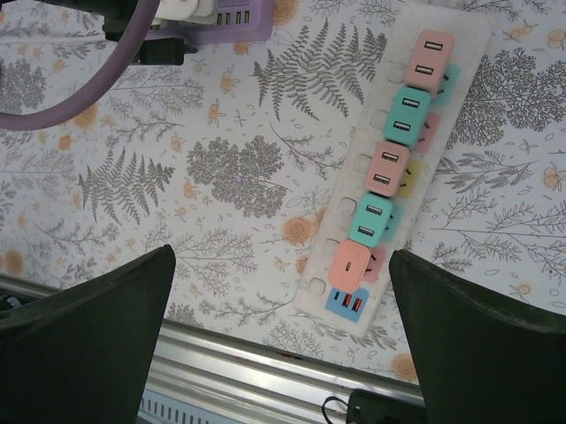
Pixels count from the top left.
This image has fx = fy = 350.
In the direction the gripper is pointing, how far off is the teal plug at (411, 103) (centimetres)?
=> Approximately 14.8 centimetres
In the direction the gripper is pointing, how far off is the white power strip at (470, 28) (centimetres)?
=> Approximately 21.5 centimetres
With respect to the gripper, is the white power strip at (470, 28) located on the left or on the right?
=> Right
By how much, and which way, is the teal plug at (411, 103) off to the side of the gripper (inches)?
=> Right 3.8 inches
